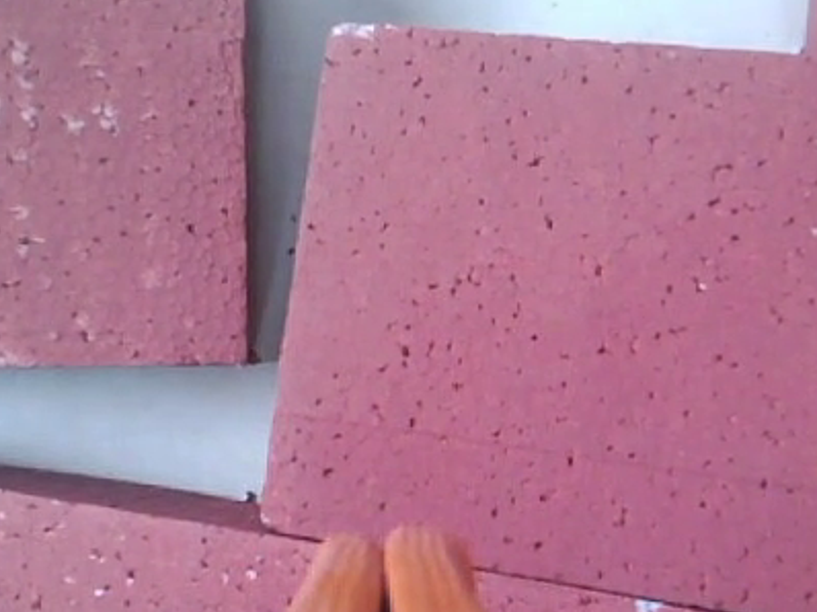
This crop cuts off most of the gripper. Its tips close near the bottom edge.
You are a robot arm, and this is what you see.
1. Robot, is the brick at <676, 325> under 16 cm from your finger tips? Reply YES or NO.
YES.
